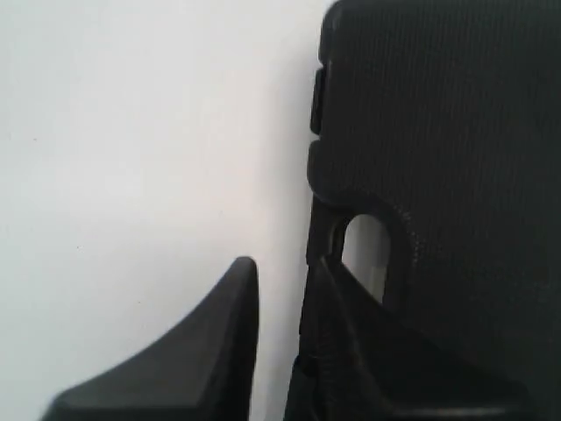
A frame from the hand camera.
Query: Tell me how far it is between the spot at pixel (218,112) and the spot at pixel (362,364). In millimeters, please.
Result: 188
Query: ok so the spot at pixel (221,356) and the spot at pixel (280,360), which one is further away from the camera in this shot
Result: spot at pixel (280,360)
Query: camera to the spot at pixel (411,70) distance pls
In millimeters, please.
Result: 145
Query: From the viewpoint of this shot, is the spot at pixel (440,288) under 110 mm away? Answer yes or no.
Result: no
